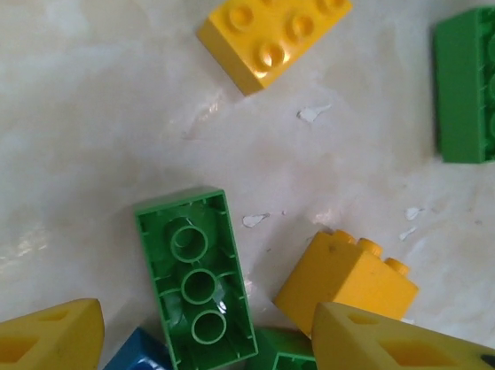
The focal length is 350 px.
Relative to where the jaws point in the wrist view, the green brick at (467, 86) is 4.8 cm up.
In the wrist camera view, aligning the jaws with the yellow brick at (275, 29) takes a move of 2.3 cm right and 7.0 cm up.
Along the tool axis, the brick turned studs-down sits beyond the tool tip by 3.3 cm.
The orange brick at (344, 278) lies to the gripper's right.
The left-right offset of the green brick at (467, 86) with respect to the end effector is 11.0 cm right.
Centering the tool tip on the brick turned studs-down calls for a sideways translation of 0.5 cm left.
